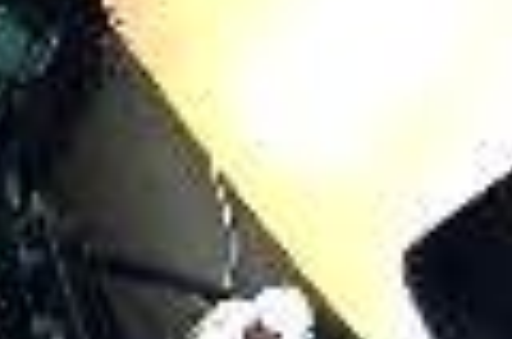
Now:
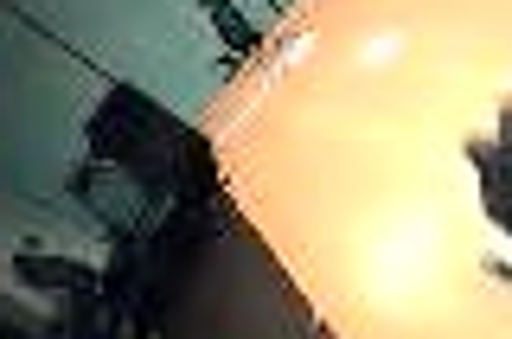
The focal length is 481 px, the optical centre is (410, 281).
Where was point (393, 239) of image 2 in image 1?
[297, 82]
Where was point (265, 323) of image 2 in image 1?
[155, 167]
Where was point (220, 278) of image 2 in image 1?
[107, 120]
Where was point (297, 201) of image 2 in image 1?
[190, 37]
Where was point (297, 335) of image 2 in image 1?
[190, 179]
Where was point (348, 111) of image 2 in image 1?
out of view
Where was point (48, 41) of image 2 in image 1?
out of view
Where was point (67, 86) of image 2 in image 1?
out of view
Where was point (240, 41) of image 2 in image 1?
out of view
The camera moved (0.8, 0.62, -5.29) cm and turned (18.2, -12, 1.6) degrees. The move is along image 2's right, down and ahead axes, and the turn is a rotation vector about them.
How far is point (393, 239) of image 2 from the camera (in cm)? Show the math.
In image 1: (297, 82)
Lens distortion: too large to triangulate
Depth by eye: about 99.2 cm
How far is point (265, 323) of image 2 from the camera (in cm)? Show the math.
In image 1: (155, 167)
Lens distortion: too large to triangulate
Depth by eye: about 288.2 cm
